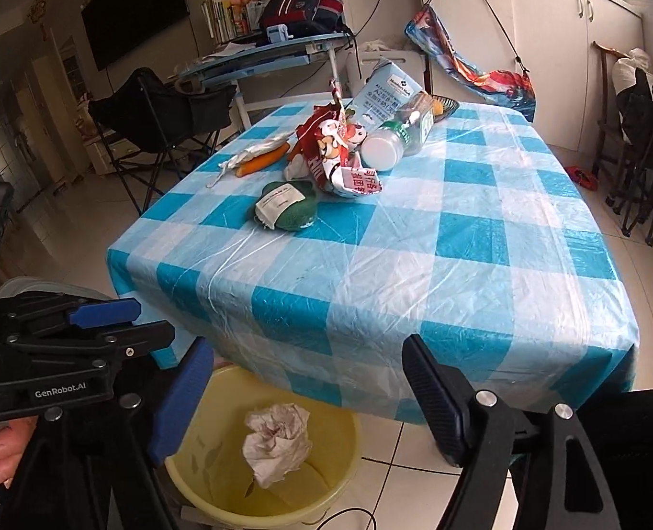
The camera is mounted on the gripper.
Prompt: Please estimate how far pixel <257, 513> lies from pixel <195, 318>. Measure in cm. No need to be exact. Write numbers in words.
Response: Thirty-seven centimetres.

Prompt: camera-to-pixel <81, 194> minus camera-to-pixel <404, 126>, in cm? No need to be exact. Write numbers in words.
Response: One hundred seventy-eight centimetres.

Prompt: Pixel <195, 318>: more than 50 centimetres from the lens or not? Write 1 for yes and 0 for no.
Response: 0

